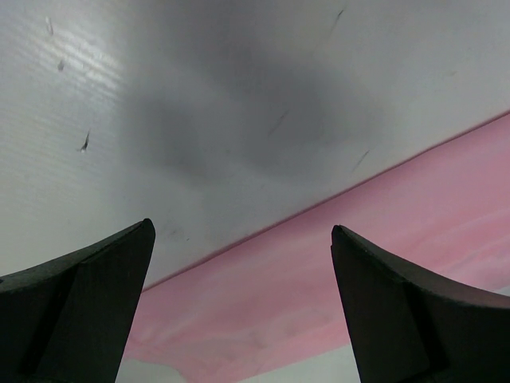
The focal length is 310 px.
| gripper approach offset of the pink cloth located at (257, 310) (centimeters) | 2 |
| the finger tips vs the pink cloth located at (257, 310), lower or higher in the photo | higher |
